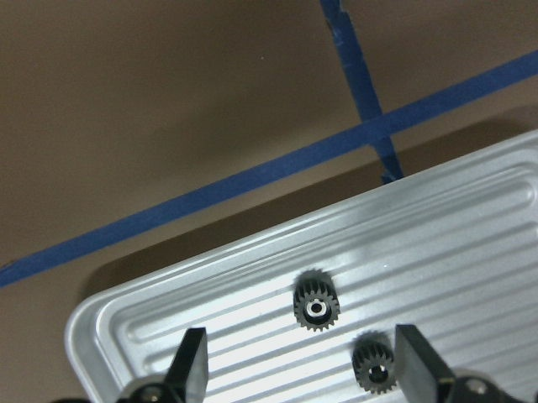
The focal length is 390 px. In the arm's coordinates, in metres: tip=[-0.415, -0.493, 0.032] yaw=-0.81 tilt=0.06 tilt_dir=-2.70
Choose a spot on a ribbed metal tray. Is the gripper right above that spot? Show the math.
Ribbed metal tray: at (432, 251)
Going straight down, the gripper lands at: (298, 321)
Offset right in the picture ≈ 0.064 m
Offset up in the picture ≈ 0.031 m
Picture right, in the arm's axes = (cos(yaw), sin(yaw)) = (cos(-0.81), sin(-0.81)) = (0.689, -0.724)
Picture up, in the arm's axes = (-sin(yaw), cos(yaw)) = (0.724, 0.689)
Move = offset right · picture right + offset up · picture up = 0.064 · (0.689, -0.724) + 0.031 · (0.724, 0.689) = (0.067, -0.025) m
New position = tip + move = (-0.415, -0.493) + (0.067, -0.025) = (-0.348, -0.518) m
Distance to move = √(0.067² + (-0.025)²) = 0.072 m
Lined up (within 0.02 m)? 0.072 ≥ 0.02, so no
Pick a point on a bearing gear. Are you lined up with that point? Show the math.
Bearing gear: at (316, 306)
Going straight down, the gripper lands at: (298, 321)
Offset right in the picture ≈ 0.010 m
Offset up in the picture ≈ 0.004 m
Picture right, in the arm's axes = (cos(yaw), sin(yaw)) = (cos(-0.81), sin(-0.81)) = (0.689, -0.724)
Picture up, in the arm's axes = (-sin(yaw), cos(yaw)) = (0.724, 0.689)
Move = offset right · picture right + offset up · picture up = 0.010 · (0.689, -0.724) + 0.004 · (0.724, 0.689) = (0.010, -0.004) m
New position = tip + move = (-0.415, -0.493) + (0.010, -0.004) = (-0.405, -0.497) m
Distance to move = √(0.010² + (-0.004)²) = 0.011 m
Lined up (within 0.02 m)? 0.011 < 0.02, so yes
